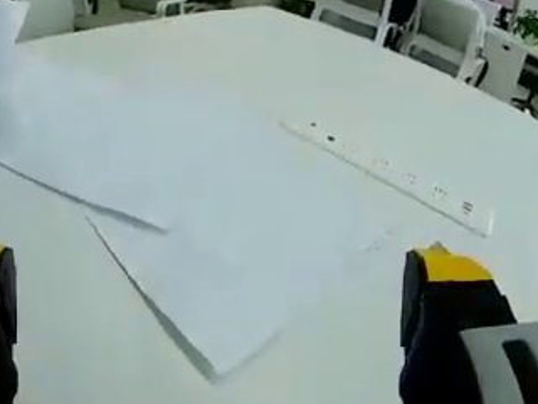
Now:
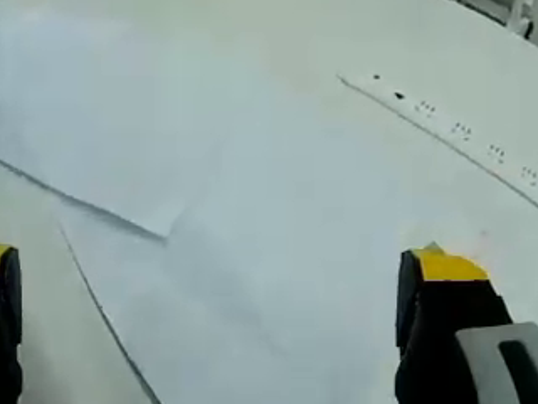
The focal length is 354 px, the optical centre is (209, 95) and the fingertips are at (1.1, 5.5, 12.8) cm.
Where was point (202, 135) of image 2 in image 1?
[190, 166]
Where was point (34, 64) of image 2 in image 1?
[52, 111]
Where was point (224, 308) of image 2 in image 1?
[219, 286]
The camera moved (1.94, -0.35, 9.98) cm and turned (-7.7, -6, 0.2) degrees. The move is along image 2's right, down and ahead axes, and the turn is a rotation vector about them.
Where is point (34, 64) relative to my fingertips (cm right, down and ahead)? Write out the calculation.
Same point in image 1: (52, 111)
Lens distortion: large, but it mostly cancels out here
With the camera's turn undone = (52, 111) rotated by (7.7, 6, -0.2) degrees = (94, 64)
Shift in x = 94 - 34 = 60 px
Pixels from centre = 94 - 209 = -115 px
Depth = (focal length × move right - pixels from centre × move ahead) / shift = (354 × 1.94 - (-115) × 9.98) / 60 = (686.76 - (-1147.7)) / 60 = 1834.46 / 60 = 30.6 cm
Right of the camera ≈ -16.5 cm
Down from the camera ≈ -2.9 cm
From the fingertips = (right, down, depth) - fingertips = (-16.5, -2.9, 30.6) - (1.1, 5.5, 12.8) = (-17.6, -8.4, 17.8) cm
Between the fingers? no
